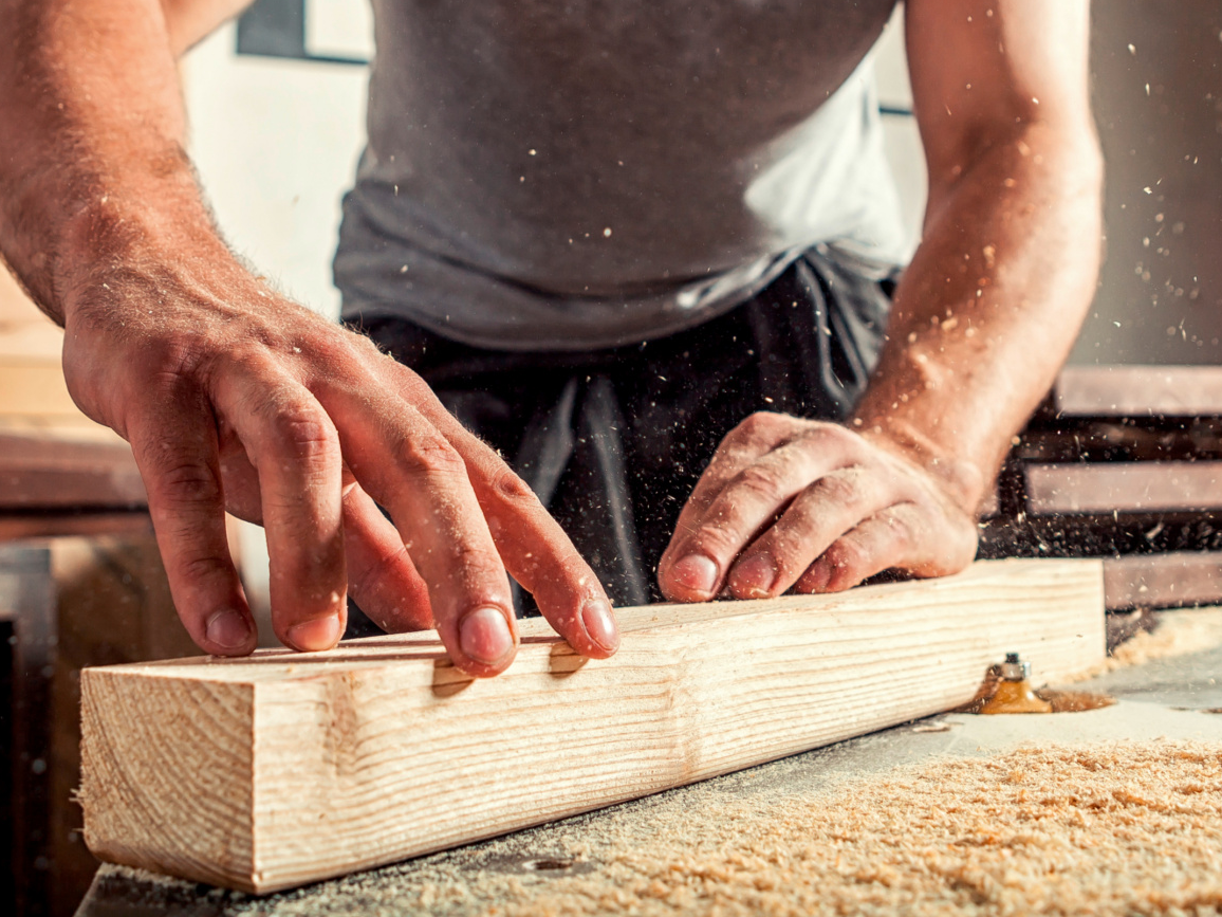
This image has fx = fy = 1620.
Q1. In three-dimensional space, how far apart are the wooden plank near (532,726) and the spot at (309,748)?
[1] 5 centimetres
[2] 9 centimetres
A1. 2

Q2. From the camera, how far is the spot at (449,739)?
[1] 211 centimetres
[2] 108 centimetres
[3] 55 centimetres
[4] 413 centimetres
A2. 3

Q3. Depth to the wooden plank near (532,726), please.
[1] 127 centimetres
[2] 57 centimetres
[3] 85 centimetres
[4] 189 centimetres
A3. 2

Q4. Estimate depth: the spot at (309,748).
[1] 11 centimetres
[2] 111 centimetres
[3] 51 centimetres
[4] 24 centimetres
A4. 3

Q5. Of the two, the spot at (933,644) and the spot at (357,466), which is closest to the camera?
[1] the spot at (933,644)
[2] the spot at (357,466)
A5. 2

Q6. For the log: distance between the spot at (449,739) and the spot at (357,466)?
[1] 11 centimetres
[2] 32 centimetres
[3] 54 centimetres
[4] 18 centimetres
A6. 1

